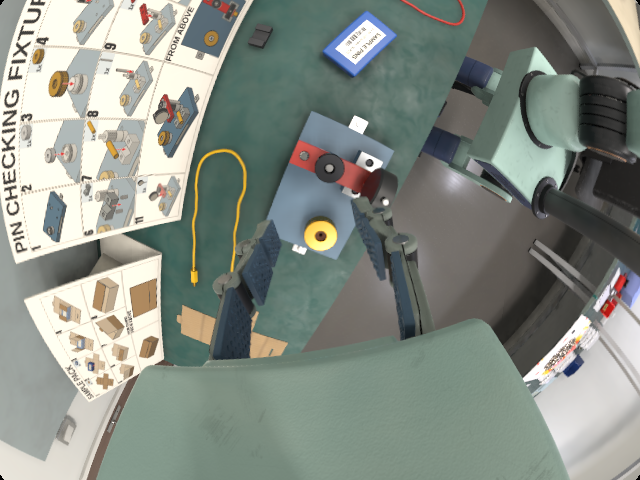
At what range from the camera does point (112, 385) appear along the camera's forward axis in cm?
39.1

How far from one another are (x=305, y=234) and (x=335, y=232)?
0.141 feet

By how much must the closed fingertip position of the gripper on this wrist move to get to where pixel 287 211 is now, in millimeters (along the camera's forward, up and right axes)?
(191, 39, -46)

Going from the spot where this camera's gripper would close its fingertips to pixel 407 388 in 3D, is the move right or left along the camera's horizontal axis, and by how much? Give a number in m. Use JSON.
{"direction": "right", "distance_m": 0.019}

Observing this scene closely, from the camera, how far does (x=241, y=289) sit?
0.119 m

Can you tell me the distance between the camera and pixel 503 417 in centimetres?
2.2

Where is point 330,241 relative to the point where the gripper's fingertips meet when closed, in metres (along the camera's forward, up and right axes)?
(0.176, -0.006, 0.019)

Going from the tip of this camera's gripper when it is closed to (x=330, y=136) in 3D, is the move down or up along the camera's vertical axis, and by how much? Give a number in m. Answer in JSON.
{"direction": "up", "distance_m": 0.140}

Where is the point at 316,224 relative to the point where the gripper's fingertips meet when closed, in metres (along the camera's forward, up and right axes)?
(0.164, 0.018, -0.001)

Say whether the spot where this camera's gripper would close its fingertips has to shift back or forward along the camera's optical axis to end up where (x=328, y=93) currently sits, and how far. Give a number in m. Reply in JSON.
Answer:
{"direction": "forward", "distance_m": 0.133}

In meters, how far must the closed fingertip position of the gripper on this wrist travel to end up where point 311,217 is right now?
0.199

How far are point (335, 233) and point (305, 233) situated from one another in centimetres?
4.3

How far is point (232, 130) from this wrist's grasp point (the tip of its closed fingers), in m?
0.257

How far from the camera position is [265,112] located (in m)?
0.313

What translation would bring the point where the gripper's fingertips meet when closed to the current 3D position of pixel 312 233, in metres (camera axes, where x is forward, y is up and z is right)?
(0.170, 0.005, -0.007)

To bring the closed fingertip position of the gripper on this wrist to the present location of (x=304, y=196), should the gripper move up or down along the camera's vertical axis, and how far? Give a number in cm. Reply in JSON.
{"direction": "up", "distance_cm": 6.0}

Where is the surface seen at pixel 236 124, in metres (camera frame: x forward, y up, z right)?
(0.318, 0.175, -0.126)

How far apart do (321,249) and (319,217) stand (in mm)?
47

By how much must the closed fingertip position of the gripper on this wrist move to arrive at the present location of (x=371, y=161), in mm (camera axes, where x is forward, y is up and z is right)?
(140, 103, 74)

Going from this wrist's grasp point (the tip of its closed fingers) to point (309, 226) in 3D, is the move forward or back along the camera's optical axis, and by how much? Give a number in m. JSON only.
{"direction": "forward", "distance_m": 0.165}
